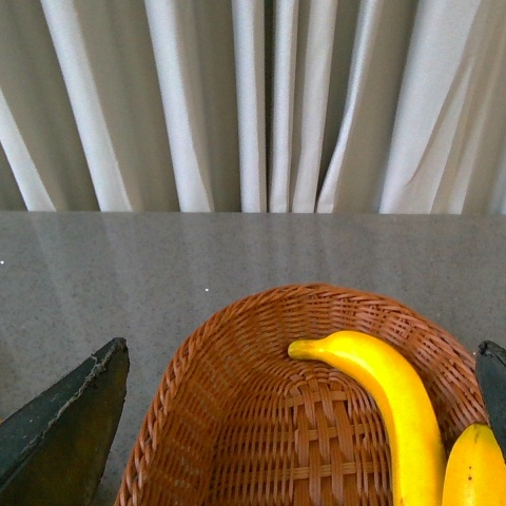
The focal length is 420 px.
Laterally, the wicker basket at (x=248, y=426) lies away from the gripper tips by 1.0 inches to the left.
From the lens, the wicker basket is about 13.3 inches away.
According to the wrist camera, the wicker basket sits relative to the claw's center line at 8.5 inches down.
